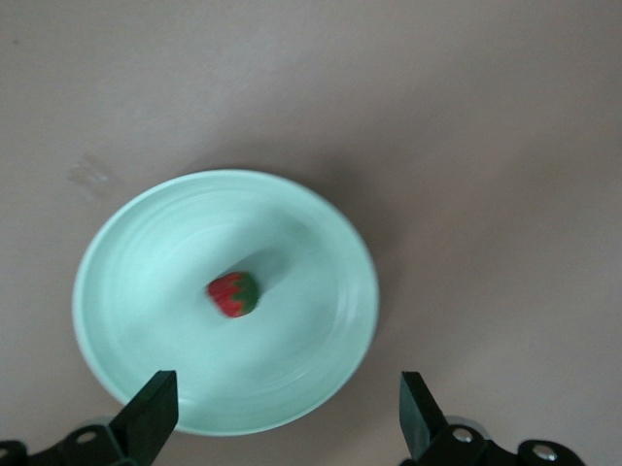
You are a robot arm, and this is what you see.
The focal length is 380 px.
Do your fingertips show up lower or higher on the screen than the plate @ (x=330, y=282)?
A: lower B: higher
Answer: A: lower
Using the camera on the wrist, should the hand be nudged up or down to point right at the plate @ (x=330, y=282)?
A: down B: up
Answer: B: up
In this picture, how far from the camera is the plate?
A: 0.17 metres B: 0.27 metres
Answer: B: 0.27 metres
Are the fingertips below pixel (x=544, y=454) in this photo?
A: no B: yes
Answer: A: no
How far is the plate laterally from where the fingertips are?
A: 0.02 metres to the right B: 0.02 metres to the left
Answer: A: 0.02 metres to the right
